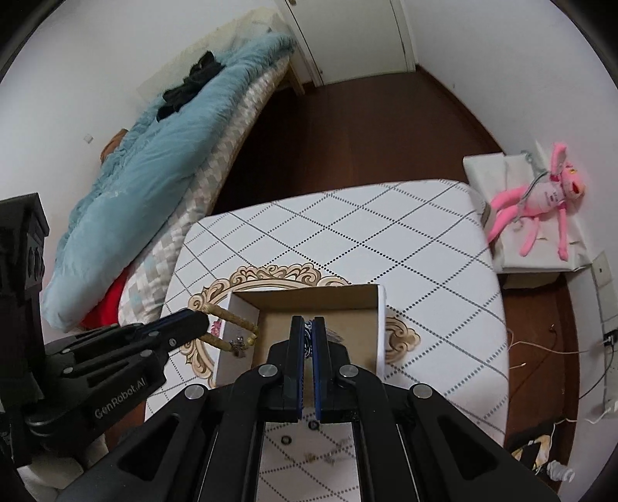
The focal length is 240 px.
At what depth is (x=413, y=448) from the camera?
4.6cm

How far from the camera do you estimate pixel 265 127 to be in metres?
1.561

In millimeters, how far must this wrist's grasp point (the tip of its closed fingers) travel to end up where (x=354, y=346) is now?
160

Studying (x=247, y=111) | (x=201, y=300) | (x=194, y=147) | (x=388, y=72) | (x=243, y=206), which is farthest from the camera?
(x=388, y=72)

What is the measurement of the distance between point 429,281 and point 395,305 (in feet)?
0.177

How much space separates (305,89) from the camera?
1.739 m

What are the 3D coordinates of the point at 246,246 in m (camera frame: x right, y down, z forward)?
(-0.107, -0.028, 0.406)

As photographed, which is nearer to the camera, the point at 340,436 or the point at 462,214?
the point at 340,436

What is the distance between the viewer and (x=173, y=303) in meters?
0.409

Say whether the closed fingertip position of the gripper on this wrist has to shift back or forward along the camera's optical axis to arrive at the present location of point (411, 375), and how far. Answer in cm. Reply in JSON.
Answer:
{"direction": "forward", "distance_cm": 9.9}

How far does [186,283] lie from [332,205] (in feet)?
1.016

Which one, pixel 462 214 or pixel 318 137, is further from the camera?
pixel 318 137

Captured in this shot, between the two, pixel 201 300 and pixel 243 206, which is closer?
pixel 201 300

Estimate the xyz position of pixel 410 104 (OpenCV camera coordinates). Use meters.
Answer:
(0.662, -1.010, 1.175)

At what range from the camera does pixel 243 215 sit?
0.449 m

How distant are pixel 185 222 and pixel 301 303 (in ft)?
1.357

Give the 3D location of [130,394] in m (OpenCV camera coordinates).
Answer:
(-0.076, 0.057, 0.069)

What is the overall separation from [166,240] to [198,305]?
0.229 metres

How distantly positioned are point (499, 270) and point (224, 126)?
940mm

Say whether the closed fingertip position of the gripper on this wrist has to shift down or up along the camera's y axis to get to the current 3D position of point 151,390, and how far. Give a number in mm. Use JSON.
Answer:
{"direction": "down", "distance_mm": 22}

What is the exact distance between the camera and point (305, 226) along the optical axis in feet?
1.246

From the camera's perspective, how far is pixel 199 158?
570 mm

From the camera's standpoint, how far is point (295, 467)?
21.2 centimetres

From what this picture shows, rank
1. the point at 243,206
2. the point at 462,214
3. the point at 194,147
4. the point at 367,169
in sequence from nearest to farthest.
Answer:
the point at 462,214 → the point at 194,147 → the point at 367,169 → the point at 243,206

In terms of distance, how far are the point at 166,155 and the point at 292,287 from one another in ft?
1.607

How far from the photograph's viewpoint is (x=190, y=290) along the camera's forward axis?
40.7cm

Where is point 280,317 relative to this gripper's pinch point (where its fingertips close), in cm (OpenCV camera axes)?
(-3.7, 3.8, 18.8)
